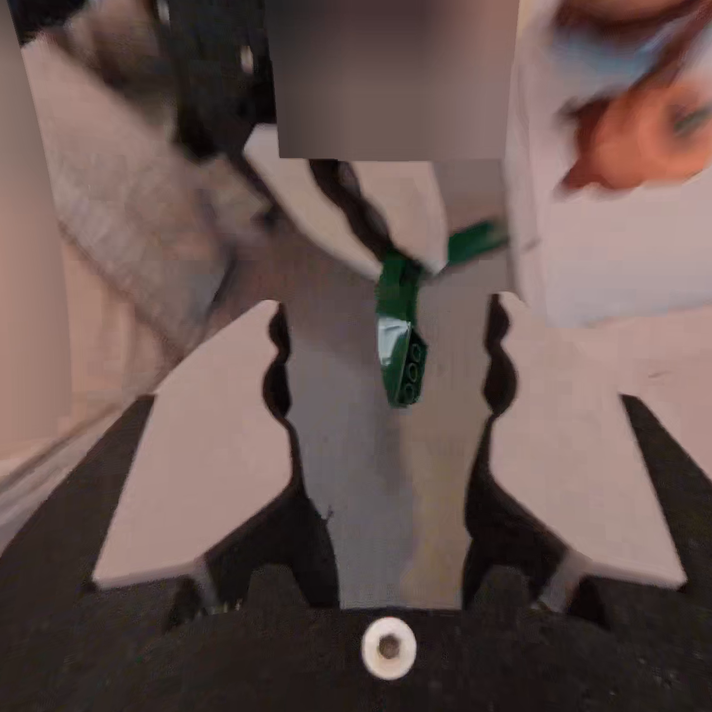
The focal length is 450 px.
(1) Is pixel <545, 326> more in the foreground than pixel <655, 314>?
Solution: Yes
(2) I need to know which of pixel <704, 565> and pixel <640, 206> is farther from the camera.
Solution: pixel <640, 206>
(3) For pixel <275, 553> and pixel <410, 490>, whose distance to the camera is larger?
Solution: pixel <410, 490>
